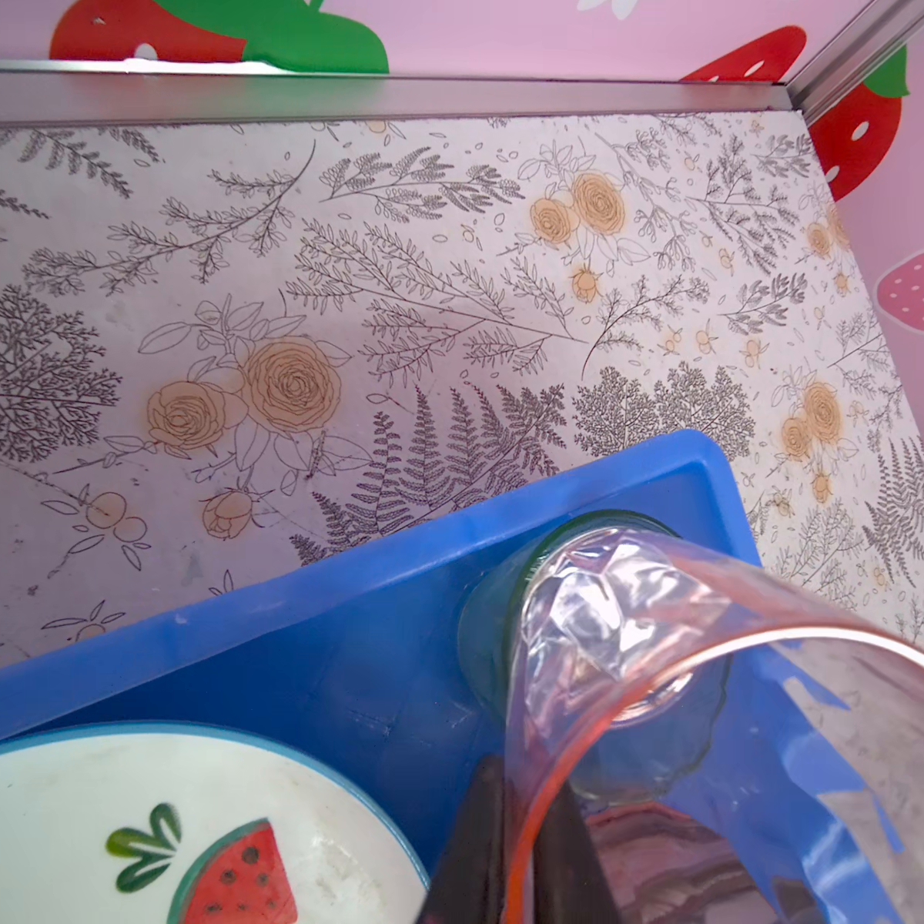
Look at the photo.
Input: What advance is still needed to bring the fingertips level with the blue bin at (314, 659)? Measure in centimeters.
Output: 9.6 cm
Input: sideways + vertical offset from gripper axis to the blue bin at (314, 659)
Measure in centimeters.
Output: Left 8.1 cm and down 6.4 cm
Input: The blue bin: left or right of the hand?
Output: Left
